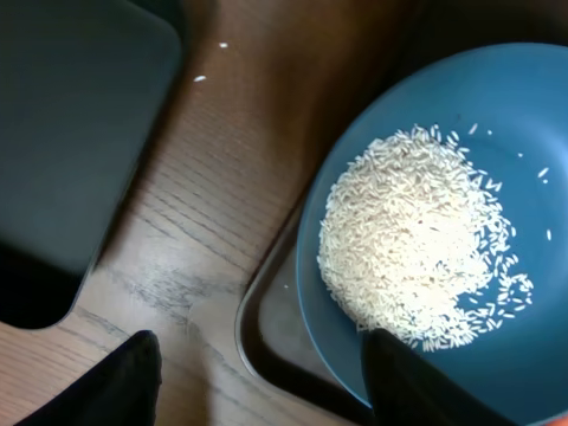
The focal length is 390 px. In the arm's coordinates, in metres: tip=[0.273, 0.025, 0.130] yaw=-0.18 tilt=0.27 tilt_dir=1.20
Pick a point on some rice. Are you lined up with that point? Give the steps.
Rice: pixel (413, 223)
Going straight down, the gripper lands at: (248, 227)
Error right in the picture ~ 0.095 m
Error up in the picture ~ 0.005 m
Picture right, in the arm's axes = (cos(yaw), sin(yaw)) = (cos(-0.18), sin(-0.18)) = (0.984, -0.179)
Picture up, in the arm's axes = (-sin(yaw), cos(yaw)) = (0.179, 0.984)
Move = error right * picture right + error up * picture up = 0.095 * (0.984, -0.179) + 0.005 * (0.179, 0.984) = (0.094, -0.012) m
New position = tip + move = (0.273, 0.025) + (0.094, -0.012) = (0.367, 0.013) m
Distance to move = sqrt(0.094**2 + (-0.012)**2) = 0.095 m
Lined up (within 0.02 m)? 0.095 >= 0.02, so no
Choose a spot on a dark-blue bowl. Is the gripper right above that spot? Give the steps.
Dark-blue bowl: pixel (541, 94)
Going straight down, the gripper lands at: (248, 227)
Error right in the picture ~ 0.150 m
Error up in the picture ~ 0.076 m
Picture right, in the arm's axes = (cos(yaw), sin(yaw)) = (cos(-0.18), sin(-0.18)) = (0.984, -0.179)
Picture up, in the arm's axes = (-sin(yaw), cos(yaw)) = (0.179, 0.984)
Move = error right * picture right + error up * picture up = 0.150 * (0.984, -0.179) + 0.076 * (0.179, 0.984) = (0.161, 0.048) m
New position = tip + move = (0.273, 0.025) + (0.161, 0.048) = (0.434, 0.073) m
Distance to move = sqrt(0.161**2 + 0.048**2) = 0.168 m
Lined up (within 0.02 m)? 0.168 >= 0.02, so no
